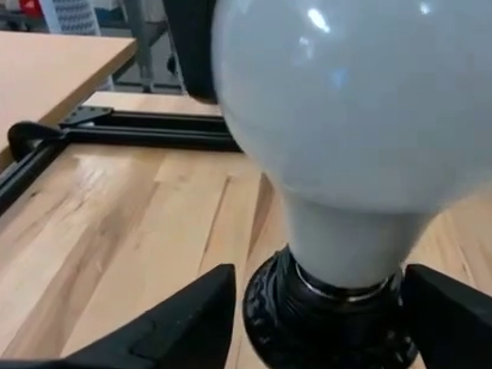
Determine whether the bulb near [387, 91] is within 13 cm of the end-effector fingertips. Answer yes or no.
Yes.
